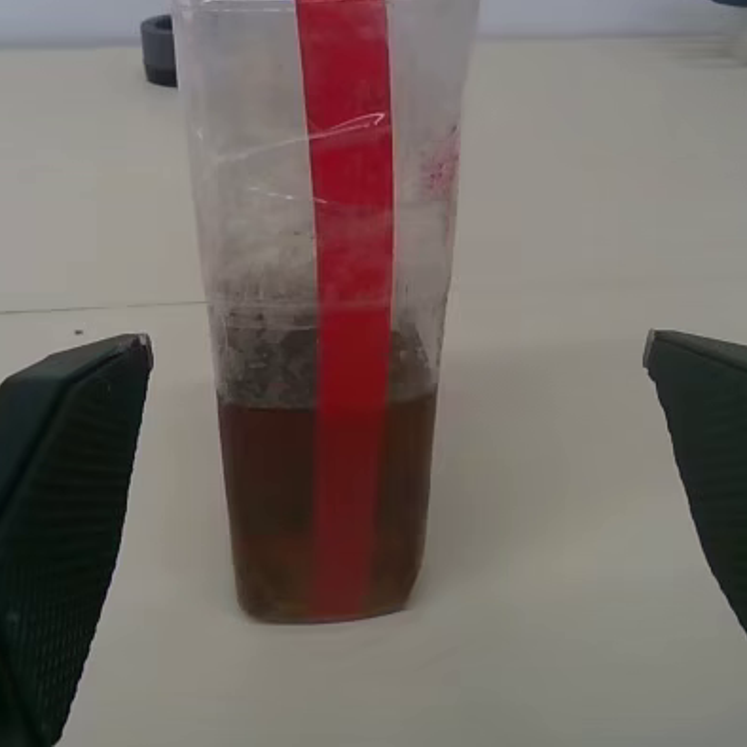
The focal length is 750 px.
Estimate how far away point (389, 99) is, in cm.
11.4
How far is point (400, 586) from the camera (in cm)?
17.0
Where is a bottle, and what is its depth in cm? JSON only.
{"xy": [325, 16], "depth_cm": 10.8}
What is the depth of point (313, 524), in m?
0.15
